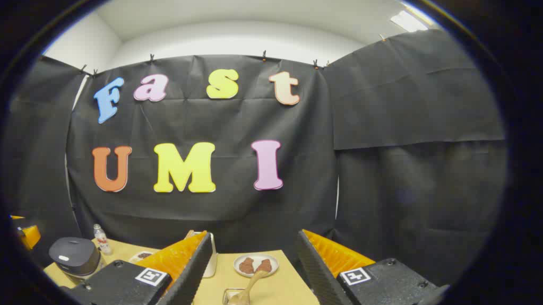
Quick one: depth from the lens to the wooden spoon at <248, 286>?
About 0.351 m
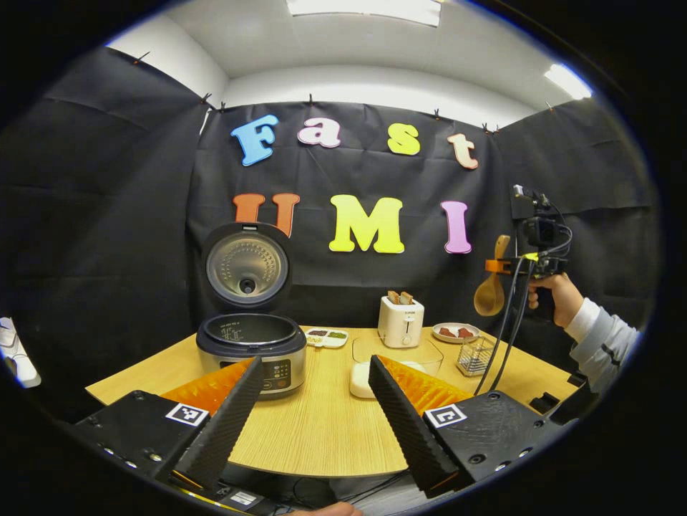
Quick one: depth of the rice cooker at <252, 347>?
About 0.339 m
